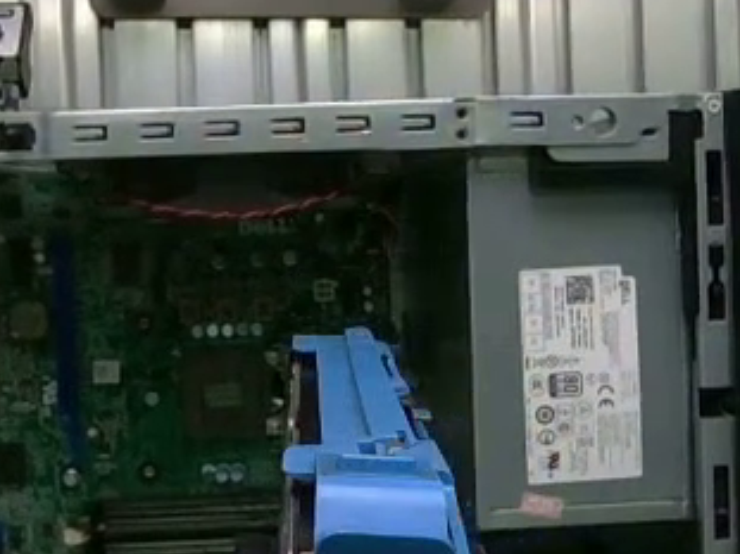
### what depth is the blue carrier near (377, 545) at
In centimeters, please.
~12.0 cm

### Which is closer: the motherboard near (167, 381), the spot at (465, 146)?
The spot at (465, 146)

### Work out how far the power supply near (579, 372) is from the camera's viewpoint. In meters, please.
~0.350 m

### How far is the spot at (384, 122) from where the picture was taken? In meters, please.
~0.319 m

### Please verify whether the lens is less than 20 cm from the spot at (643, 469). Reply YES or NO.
NO

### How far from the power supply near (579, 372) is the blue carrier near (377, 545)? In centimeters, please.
~24.2 cm

